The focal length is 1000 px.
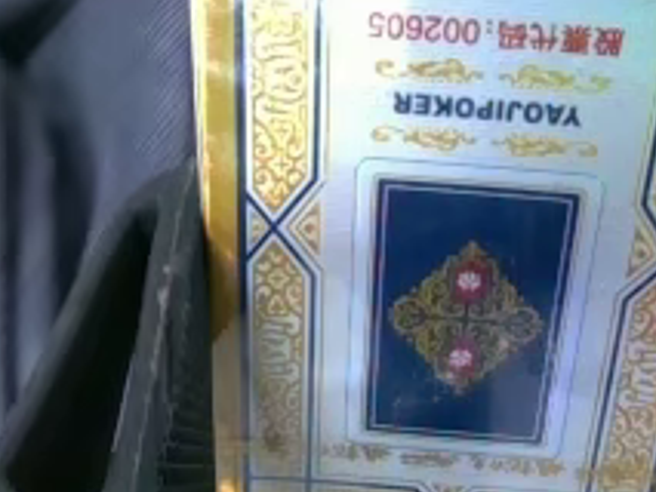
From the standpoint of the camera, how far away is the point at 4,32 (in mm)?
224

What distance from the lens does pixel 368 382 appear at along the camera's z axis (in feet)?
0.38

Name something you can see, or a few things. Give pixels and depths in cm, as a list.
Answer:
- card box (475, 4): 9.2 cm

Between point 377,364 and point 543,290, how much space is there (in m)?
0.02

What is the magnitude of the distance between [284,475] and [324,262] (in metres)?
0.03

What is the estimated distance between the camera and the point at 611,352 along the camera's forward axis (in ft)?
0.36

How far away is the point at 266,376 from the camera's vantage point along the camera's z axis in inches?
4.56

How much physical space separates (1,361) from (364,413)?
10.4cm

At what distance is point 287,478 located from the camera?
4.85 inches

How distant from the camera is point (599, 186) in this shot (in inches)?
3.92

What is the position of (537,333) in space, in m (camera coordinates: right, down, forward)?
(0.023, 0.010, 0.109)

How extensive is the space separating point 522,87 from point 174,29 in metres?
0.15

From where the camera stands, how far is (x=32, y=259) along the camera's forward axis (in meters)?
0.20

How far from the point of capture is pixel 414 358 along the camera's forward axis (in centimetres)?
11.2

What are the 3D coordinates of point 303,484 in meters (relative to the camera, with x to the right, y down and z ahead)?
(-0.003, 0.029, 0.123)

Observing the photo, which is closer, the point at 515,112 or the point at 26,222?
the point at 515,112
